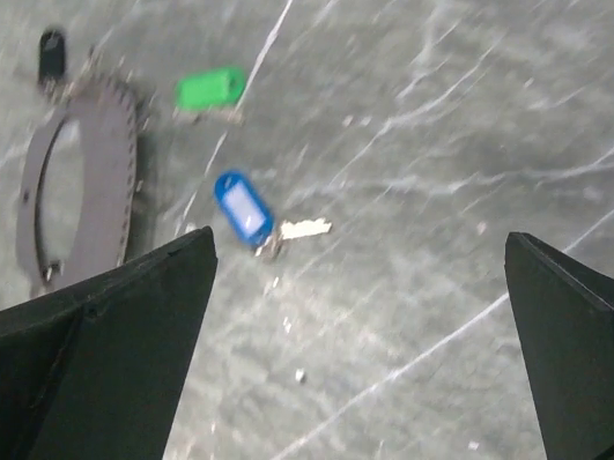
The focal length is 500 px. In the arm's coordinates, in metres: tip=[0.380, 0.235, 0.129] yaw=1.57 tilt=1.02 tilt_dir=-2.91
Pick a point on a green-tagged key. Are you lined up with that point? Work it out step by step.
Green-tagged key: at (209, 89)
Spot straight below the gripper: (449, 238)
Gap right in the picture ≈ -0.144 m
Gap up in the picture ≈ 0.090 m
Picture right, in the arm's axes = (cos(yaw), sin(yaw)) = (cos(1.57), sin(1.57)) = (0.001, 1.000)
Picture up, in the arm's axes = (-sin(yaw), cos(yaw)) = (-1.000, 0.001)
Move = gap right × picture right + gap up × picture up = -0.144 × (0.001, 1.000) + 0.090 × (-1.000, 0.001) = (-0.090, -0.144) m
Target = tip + move = (0.380, 0.235) + (-0.090, -0.144) = (0.290, 0.091) m
Length of the move = √((-0.090)² + (-0.144)²) = 0.170 m
Lined up (within 0.02 m)? 0.170 ≥ 0.02, so no
